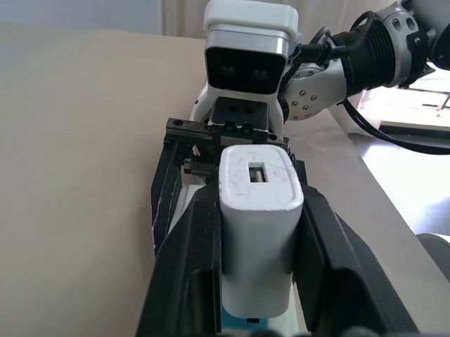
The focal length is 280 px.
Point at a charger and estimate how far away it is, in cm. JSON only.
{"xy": [258, 231], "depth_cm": 7.1}
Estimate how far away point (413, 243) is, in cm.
19.4
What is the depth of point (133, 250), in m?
0.17
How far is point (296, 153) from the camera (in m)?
0.28
